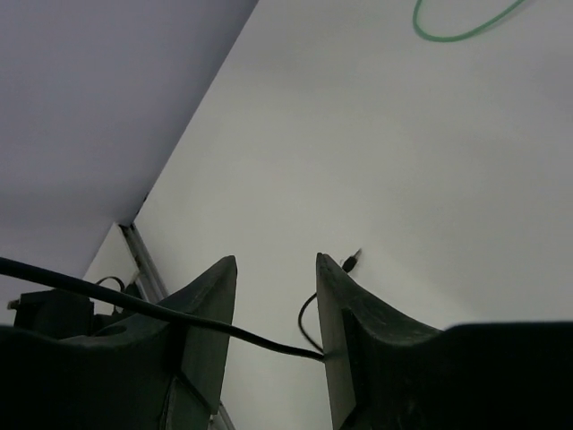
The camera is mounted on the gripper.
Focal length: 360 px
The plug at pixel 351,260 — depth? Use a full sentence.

From where the picture was taken, the plug at pixel 351,260 is about 29.9 cm away.

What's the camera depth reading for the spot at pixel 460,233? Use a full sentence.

The distance from the camera to the spot at pixel 460,233 is 24.6 cm.

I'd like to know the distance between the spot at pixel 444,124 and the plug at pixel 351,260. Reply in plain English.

Straight-line distance, the spot at pixel 444,124 to the plug at pixel 351,260: 13.3 cm.

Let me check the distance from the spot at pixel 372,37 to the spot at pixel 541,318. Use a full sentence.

In the real scene, the spot at pixel 372,37 and the spot at pixel 541,318 are separated by 30.6 cm, point to point.

